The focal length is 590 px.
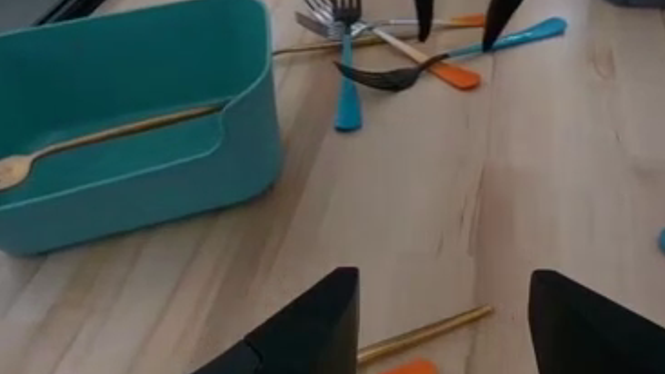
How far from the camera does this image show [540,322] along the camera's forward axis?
0.316ft

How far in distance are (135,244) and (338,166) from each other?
5.25 inches

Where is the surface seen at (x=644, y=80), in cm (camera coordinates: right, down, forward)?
(23.0, -7.9, 41.2)

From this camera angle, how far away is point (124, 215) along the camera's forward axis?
1.161ft

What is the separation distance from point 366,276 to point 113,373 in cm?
13.6

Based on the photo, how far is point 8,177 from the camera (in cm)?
35.3

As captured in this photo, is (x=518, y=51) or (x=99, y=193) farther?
(x=518, y=51)

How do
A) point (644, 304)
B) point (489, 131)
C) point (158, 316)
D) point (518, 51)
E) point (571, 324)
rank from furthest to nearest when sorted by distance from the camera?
1. point (518, 51)
2. point (489, 131)
3. point (158, 316)
4. point (644, 304)
5. point (571, 324)

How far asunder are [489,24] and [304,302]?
0.779ft

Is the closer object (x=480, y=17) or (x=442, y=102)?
(x=442, y=102)

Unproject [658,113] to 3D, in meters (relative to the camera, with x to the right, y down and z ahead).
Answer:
(0.226, -0.051, 0.386)

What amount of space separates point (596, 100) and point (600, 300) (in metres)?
0.359

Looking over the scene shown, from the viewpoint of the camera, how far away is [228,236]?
0.361 metres

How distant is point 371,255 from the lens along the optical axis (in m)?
0.334

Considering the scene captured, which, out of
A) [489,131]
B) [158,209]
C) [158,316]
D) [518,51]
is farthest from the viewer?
[518,51]

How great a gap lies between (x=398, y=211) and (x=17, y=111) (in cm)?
27.4

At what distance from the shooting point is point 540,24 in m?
0.479

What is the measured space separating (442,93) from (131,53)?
222 mm

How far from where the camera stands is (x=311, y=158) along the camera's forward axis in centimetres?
40.1

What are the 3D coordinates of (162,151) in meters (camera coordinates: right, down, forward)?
(-0.114, -0.024, 0.418)

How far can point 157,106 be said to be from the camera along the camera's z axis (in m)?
0.450

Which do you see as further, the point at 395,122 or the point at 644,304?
the point at 395,122

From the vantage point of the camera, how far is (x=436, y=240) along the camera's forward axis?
33.4 centimetres
